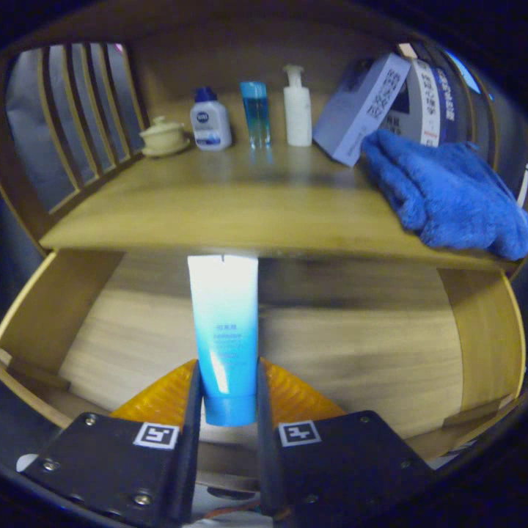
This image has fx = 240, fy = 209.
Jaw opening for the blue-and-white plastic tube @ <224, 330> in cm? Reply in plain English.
Measured across, the blue-and-white plastic tube @ <224, 330> comes to 3.4 centimetres.
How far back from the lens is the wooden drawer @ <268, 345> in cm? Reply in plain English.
The camera depth at the wooden drawer @ <268, 345> is 22.7 centimetres.
